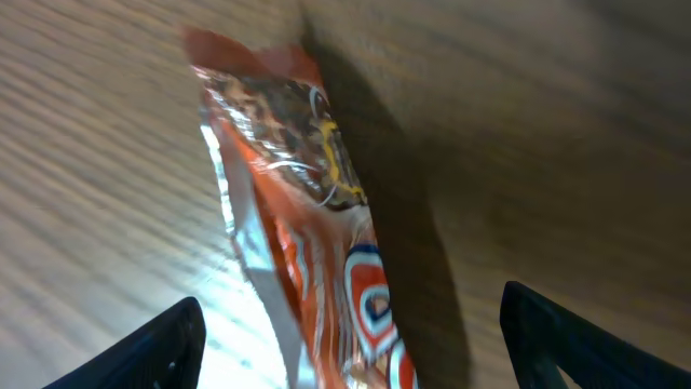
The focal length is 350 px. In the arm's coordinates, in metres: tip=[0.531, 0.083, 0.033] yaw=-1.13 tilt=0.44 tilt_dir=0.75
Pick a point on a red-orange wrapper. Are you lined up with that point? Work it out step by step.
Red-orange wrapper: at (313, 249)
Going straight down, the gripper lands at: (344, 313)
Error right in the picture ~ -0.011 m
Error up in the picture ~ 0.017 m
Picture right, in the arm's axes = (cos(yaw), sin(yaw)) = (cos(-1.13), sin(-1.13)) = (0.427, -0.904)
Picture up, in the arm's axes = (-sin(yaw), cos(yaw)) = (0.904, 0.427)
Move = error right * picture right + error up * picture up = -0.011 * (0.427, -0.904) + 0.017 * (0.904, 0.427) = (0.011, 0.017) m
New position = tip + move = (0.531, 0.083) + (0.011, 0.017) = (0.542, 0.100) m
Length of the move = sqrt(0.011**2 + 0.017**2) = 0.02025 m
Lined up (within 0.02 m)? 0.02025 >= 0.02, so no
